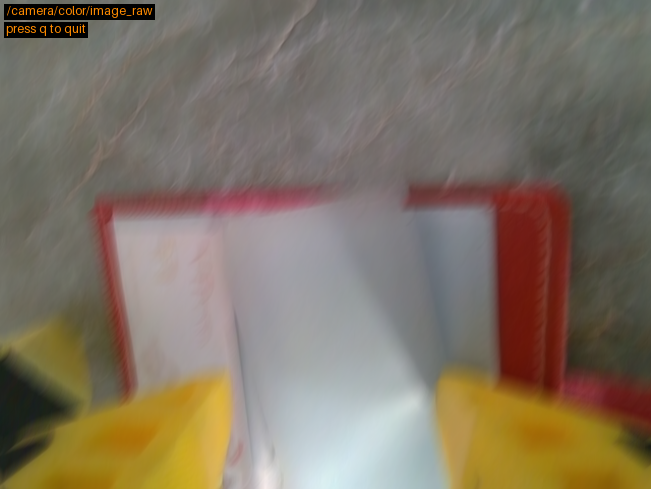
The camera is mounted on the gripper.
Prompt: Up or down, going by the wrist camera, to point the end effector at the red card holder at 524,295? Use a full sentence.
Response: To aim directly at the red card holder at 524,295, the end effector must shift, in its own camera frame, up.

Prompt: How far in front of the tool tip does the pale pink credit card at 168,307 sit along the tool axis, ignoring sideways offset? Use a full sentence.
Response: The forward distance from the fingertips along the approach axis to the pale pink credit card at 168,307 is 4.9 cm.

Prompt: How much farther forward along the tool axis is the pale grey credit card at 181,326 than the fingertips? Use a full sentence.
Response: The forward distance from the fingertips along the approach axis to the pale grey credit card at 181,326 is 4.5 cm.

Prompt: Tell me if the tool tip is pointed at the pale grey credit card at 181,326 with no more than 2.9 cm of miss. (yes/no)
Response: no

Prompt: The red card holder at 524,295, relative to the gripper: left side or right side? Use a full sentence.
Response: The red card holder at 524,295 is positioned to the gripper's right.

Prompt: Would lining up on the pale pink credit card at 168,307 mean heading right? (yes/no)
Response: no

